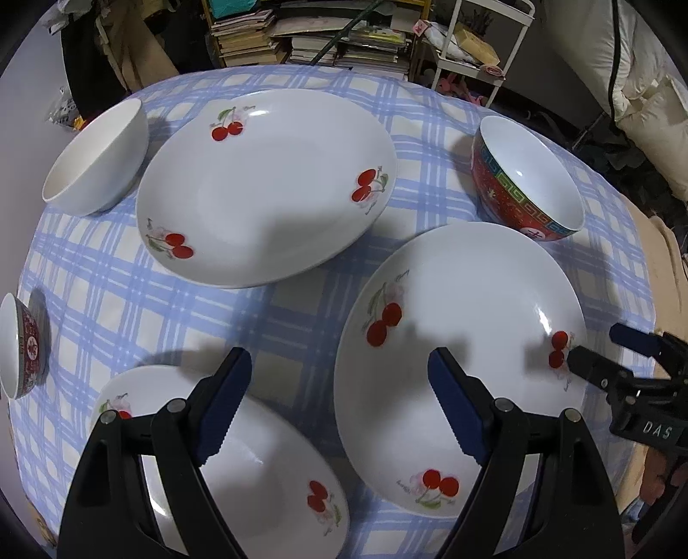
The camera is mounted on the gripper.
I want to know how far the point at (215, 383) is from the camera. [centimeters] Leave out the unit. 8.0
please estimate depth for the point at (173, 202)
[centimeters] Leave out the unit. 16.6
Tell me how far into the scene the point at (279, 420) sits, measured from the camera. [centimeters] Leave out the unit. 11.7
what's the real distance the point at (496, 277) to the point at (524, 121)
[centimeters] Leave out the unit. 117.1
